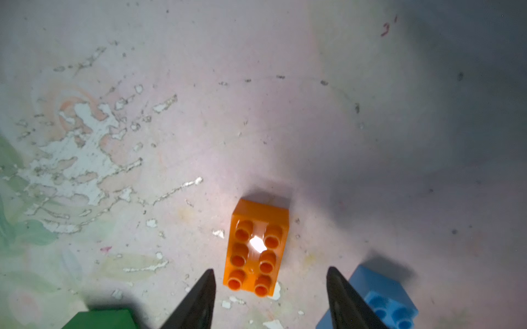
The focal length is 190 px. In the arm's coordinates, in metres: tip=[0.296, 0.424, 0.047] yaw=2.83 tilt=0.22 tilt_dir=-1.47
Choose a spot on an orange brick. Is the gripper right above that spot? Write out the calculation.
Orange brick: at (256, 242)
Spot straight below the gripper: (268, 263)
Error right in the image ≈ -0.007 m
Error up in the image ≈ 0.010 m
Image right, in the arm's axes = (cos(yaw), sin(yaw)) = (cos(2.83), sin(2.83)) = (-0.952, 0.307)
Image up, in the arm's axes = (-sin(yaw), cos(yaw)) = (-0.307, -0.952)
Move = error right · image right + error up · image up = -0.007 · (-0.952, 0.307) + 0.010 · (-0.307, -0.952) = (0.004, -0.012) m
Target = tip + move = (0.296, 0.424) + (0.004, -0.012) = (0.300, 0.412) m
Distance to move = √(0.004² + (-0.012)²) = 0.013 m
Lined up (within 0.02 m)? 0.013 < 0.02, so yes
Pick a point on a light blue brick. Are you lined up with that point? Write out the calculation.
Light blue brick: at (379, 297)
Spot straight below the gripper: (268, 263)
Error right in the image ≈ 0.064 m
Error up in the image ≈ -0.020 m
Image right, in the arm's axes = (cos(yaw), sin(yaw)) = (cos(2.83), sin(2.83)) = (-0.952, 0.307)
Image up, in the arm's axes = (-sin(yaw), cos(yaw)) = (-0.307, -0.952)
Move = error right · image right + error up · image up = 0.064 · (-0.952, 0.307) + (-0.020) · (-0.307, -0.952) = (-0.055, 0.039) m
Target = tip + move = (0.296, 0.424) + (-0.055, 0.039) = (0.241, 0.463) m
Distance to move = √((-0.055)² + 0.039²) = 0.067 m
Lined up (within 0.02 m)? 0.067 ≥ 0.02, so no
